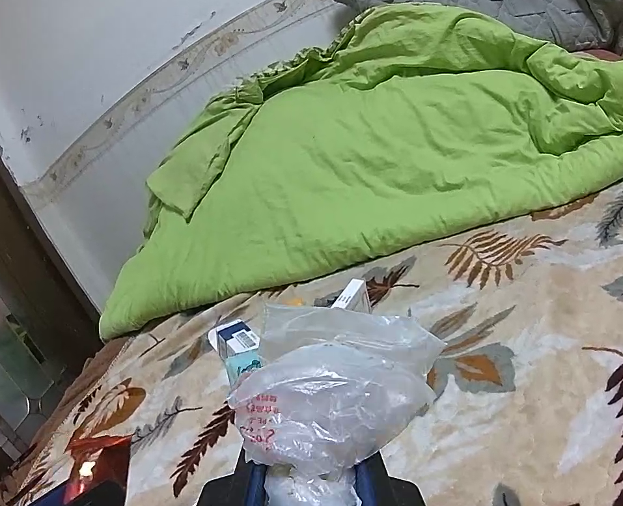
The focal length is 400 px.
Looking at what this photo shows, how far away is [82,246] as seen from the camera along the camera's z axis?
122.4 cm

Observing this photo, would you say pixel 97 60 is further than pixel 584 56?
Yes

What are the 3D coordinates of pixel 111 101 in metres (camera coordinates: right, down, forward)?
(-0.579, -0.482, 1.033)

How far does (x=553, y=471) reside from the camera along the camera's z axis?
0.172 m

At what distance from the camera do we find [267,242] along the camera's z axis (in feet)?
2.164

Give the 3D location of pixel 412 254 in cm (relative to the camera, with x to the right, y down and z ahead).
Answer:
(13.9, 0.0, 54.3)

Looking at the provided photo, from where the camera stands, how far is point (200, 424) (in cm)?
37.9

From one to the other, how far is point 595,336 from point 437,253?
0.275 m

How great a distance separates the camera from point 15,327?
91.9 centimetres

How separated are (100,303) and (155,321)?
1.959 feet

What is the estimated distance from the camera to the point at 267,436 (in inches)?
3.53

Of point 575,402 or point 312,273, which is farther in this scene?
point 312,273

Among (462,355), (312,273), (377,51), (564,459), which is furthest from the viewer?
(377,51)

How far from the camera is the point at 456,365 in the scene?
306 mm

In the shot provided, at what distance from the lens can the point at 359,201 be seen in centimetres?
63.9

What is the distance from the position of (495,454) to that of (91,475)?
234mm

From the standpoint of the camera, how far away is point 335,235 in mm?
609

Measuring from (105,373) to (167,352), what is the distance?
0.187m

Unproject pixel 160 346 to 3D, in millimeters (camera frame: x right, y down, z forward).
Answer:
(-261, 153, 639)

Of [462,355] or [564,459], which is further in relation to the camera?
[462,355]

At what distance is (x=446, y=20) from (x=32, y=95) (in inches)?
48.93

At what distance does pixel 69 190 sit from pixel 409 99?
42.34 inches

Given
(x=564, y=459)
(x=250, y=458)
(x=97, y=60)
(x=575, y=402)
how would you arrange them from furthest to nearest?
(x=97, y=60), (x=575, y=402), (x=564, y=459), (x=250, y=458)
